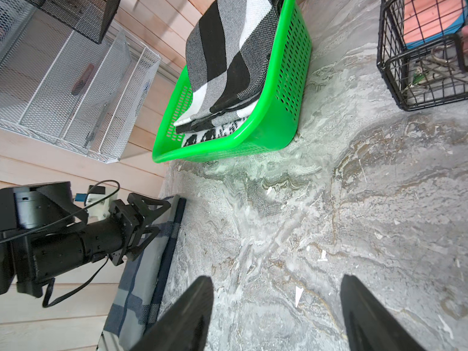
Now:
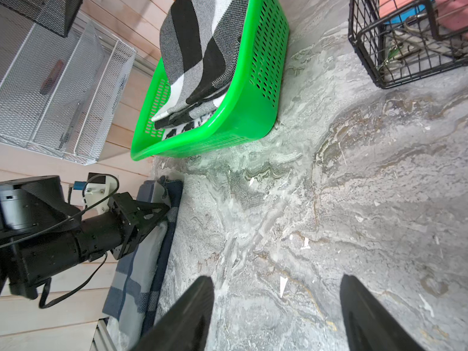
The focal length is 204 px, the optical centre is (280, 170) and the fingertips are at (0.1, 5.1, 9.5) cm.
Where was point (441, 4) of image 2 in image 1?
[467, 37]
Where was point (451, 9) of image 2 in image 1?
out of view
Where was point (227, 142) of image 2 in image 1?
[247, 151]
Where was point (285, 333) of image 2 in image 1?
[299, 343]
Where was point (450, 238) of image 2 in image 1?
out of view
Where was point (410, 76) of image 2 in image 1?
[434, 101]
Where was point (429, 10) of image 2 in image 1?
[458, 46]
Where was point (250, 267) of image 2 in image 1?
[265, 274]
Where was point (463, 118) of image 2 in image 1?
out of view
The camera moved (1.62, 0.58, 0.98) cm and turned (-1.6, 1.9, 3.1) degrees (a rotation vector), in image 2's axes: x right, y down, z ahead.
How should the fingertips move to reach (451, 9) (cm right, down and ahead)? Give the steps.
In image 1: out of view, so can't triangulate
Depth by eye ≈ 15.1 cm
Right of the camera ≈ 12.7 cm
Down from the camera ≈ -11.1 cm
Offset = (right, down, depth) - fingertips = (12.7, -11.1, 15.1) - (0.1, 5.1, 9.5) = (12.6, -16.2, 5.6) cm
Would closing now pinch that exact spot? no
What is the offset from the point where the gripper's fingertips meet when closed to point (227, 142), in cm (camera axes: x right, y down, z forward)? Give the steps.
In image 1: (247, 151)
Lens distortion: small
With the camera's turn undone = (247, 151) rotated by (1.6, -1.9, -3.1) degrees = (239, 147)
Disparity in x = 239 - 227 = 12 px
Pixels from centre = 239 - 280 = -41 px
Depth = (focal length * move right - pixels from centre * move ahead) / disparity = (204 * 1.62 - (-41) * 0.98) / 12 = (330.48 - (-40.18)) / 12 = 370.66 / 12 = 30.9 cm
Right of the camera ≈ -8.0 cm
Down from the camera ≈ -3.9 cm
Offset = (right, down, depth) - fingertips = (-8.0, -3.9, 30.9) - (0.1, 5.1, 9.5) = (-8.1, -9.0, 21.4) cm
Would closing now pinch that exact spot? no
